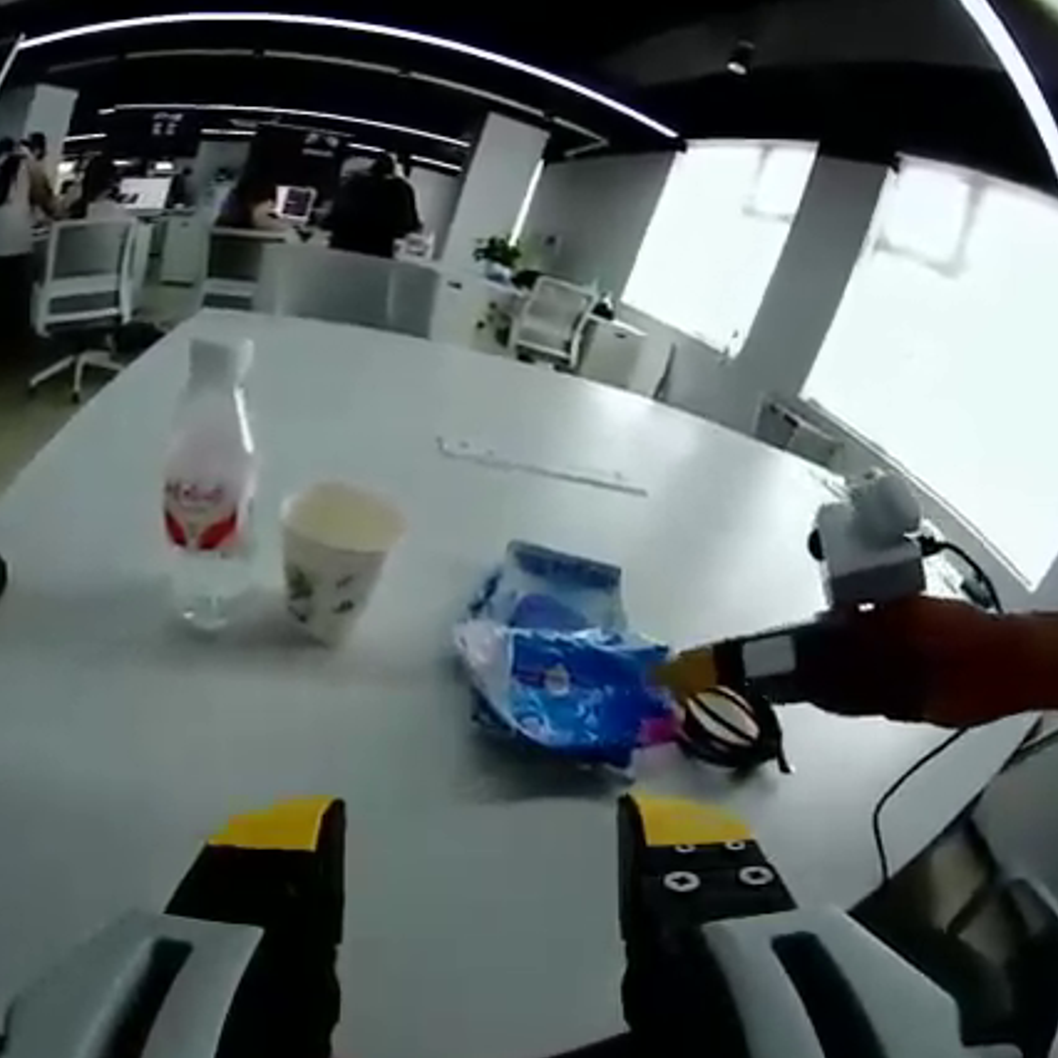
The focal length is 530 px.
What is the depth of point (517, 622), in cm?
37.3
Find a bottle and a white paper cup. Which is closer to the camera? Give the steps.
Bottle: at (209, 465), depth ≈ 23.2 cm
White paper cup: at (343, 527), depth ≈ 31.6 cm
Depths: 23.2 < 31.6
Closer to the camera: bottle
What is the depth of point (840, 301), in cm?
214.9
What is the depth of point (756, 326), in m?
2.75
